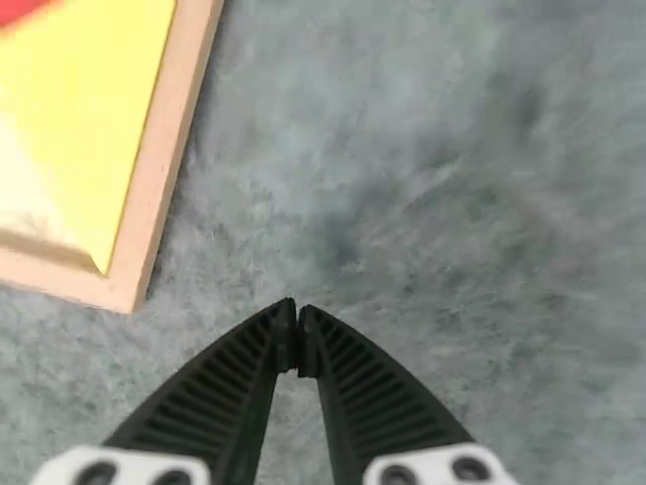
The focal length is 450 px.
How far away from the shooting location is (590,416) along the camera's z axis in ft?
0.533

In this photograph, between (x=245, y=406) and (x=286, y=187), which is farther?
(x=286, y=187)

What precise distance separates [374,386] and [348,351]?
0.014 metres

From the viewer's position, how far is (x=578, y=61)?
0.475 feet

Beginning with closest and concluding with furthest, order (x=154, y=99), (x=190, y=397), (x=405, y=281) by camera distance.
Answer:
(x=190, y=397)
(x=154, y=99)
(x=405, y=281)

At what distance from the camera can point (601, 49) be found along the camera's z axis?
144 mm

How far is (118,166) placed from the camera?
0.137 meters

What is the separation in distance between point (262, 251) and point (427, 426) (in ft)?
0.268

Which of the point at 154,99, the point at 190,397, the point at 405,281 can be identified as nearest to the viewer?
the point at 190,397

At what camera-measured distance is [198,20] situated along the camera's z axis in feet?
0.424

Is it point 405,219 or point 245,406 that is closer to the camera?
point 245,406

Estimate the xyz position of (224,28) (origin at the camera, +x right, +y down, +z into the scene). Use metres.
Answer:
(-0.033, -0.065, 0.139)

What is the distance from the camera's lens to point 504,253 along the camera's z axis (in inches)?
6.02

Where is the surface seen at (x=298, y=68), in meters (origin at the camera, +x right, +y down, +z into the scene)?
(-0.011, -0.054, 0.142)

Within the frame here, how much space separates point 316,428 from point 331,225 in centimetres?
7.1

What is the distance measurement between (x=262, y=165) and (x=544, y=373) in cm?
12.0

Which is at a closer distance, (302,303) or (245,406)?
(245,406)

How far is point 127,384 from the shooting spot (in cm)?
15.2

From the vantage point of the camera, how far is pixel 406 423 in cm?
8.7

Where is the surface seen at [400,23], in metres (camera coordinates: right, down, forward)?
(0.021, -0.067, 0.141)

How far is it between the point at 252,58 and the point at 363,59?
0.113 ft

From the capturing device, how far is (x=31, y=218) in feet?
0.463

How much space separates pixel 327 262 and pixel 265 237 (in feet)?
0.071
